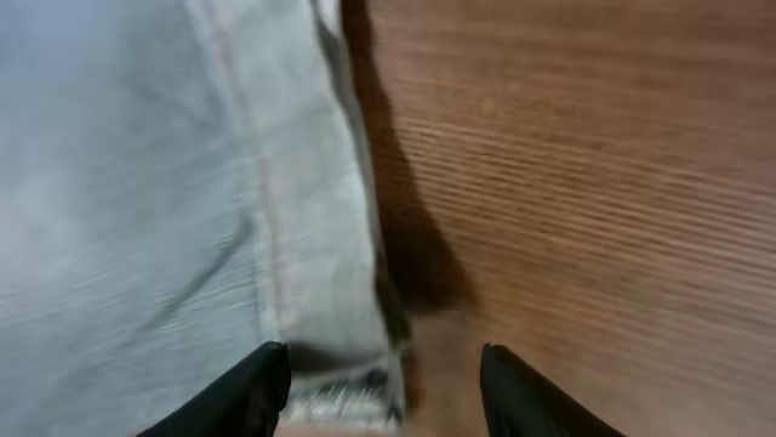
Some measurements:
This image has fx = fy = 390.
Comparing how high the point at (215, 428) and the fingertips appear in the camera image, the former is lower.
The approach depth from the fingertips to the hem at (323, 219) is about 4 cm.
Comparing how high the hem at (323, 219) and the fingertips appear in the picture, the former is higher.
